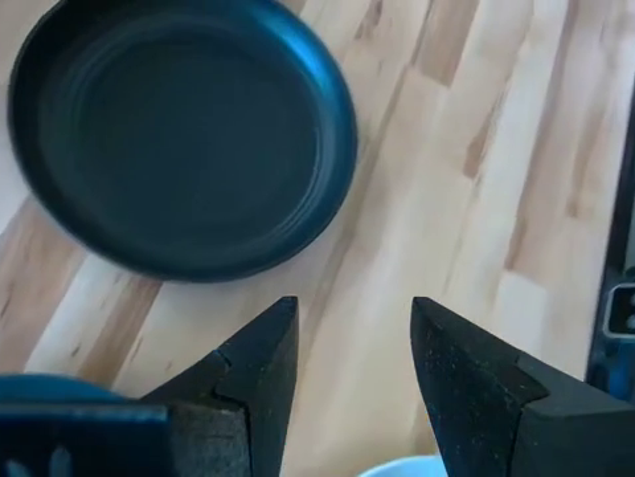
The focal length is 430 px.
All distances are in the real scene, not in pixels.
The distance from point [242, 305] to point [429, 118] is 20.4 centimetres.
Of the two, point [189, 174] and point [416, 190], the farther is point [416, 190].
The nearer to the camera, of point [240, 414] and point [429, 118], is point [240, 414].
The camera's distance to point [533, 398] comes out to 6.0 centimetres.
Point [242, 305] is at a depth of 26.4 centimetres.
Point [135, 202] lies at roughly 24.9 centimetres from the camera.
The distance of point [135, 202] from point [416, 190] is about 19.3 centimetres.
